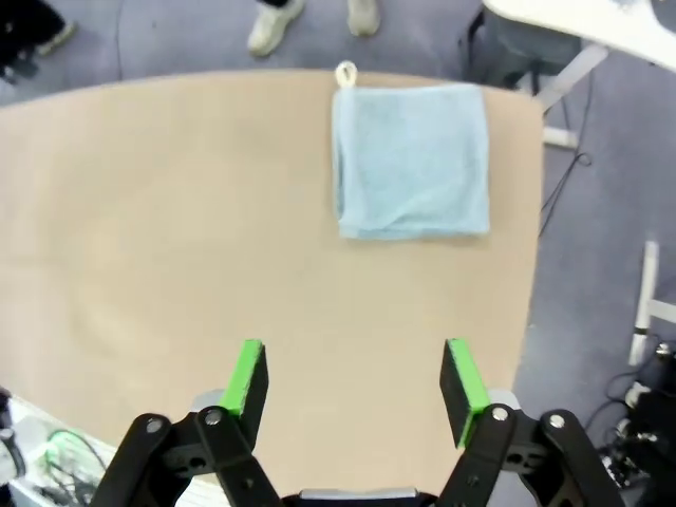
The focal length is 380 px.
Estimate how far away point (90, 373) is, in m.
0.517
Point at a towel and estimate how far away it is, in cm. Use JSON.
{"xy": [409, 147], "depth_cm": 41.4}
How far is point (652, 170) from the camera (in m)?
1.155
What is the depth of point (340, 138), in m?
0.423
